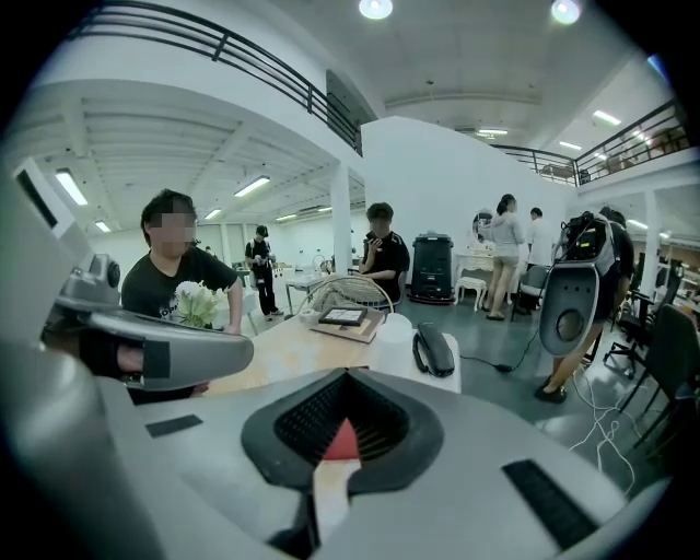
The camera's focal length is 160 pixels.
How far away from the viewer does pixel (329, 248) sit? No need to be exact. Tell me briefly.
It's roughly 4.7 m from the lens.
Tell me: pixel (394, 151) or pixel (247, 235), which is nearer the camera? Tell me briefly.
Pixel (394, 151), by the look of it.
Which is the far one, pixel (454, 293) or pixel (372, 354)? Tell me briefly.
Pixel (454, 293) is farther.
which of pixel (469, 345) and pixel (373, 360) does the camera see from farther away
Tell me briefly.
Pixel (469, 345) is the more distant one.
